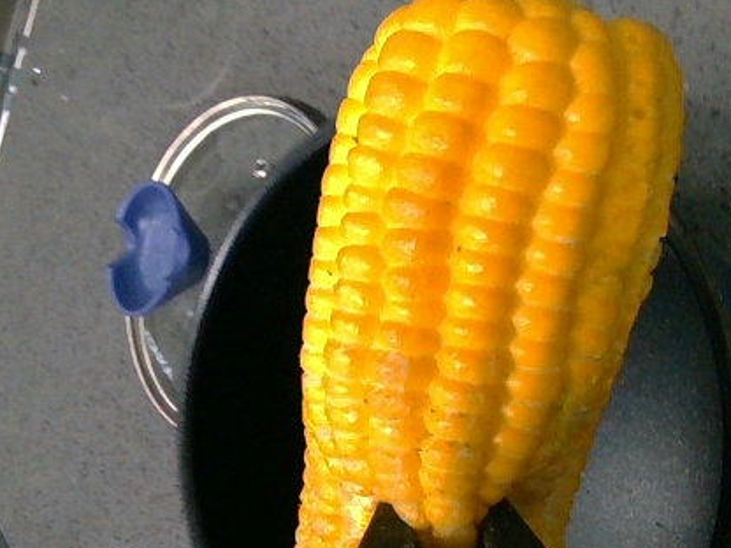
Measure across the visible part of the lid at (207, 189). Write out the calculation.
Actual size ≈ 15.6 cm
Opposite edges: (131, 351), (252, 96)
Size in pixels = √((252 - 131)² + (351 - 96)²) = 282 px
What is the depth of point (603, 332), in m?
0.090
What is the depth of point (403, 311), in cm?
8.9
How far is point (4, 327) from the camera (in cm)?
54.0
